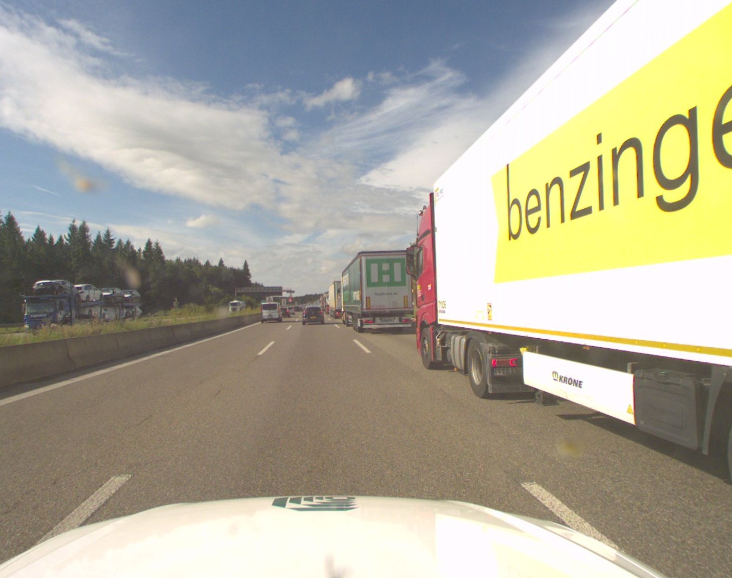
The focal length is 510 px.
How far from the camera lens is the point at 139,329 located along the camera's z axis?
1927cm

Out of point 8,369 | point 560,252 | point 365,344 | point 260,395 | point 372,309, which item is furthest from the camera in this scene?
point 372,309

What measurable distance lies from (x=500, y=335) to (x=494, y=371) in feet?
1.87

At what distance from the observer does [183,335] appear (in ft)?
81.5

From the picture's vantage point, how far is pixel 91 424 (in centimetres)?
640

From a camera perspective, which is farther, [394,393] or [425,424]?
[394,393]

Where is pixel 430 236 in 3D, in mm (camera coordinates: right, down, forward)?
(1351, -1117, 11245)

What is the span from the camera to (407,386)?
9.40 metres

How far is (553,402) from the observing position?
22.5 ft

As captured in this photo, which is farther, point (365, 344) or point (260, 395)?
point (365, 344)

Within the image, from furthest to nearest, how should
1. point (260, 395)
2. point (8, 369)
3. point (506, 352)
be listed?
point (8, 369) > point (260, 395) > point (506, 352)

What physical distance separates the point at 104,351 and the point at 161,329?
652cm

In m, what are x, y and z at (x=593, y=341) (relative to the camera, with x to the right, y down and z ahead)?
(2.06, 0.48, 4.93)

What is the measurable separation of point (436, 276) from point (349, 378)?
286cm

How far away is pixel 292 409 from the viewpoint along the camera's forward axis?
24.2ft

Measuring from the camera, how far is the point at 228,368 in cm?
1241

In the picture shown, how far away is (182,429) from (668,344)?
5189 millimetres

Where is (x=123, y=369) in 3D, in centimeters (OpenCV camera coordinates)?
(-642, 209, 1270)

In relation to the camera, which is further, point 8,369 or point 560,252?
point 8,369

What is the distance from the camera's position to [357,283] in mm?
24759

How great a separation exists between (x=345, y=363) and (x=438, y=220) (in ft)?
16.0

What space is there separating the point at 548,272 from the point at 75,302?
3895 centimetres

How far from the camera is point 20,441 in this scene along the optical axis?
5.53 m
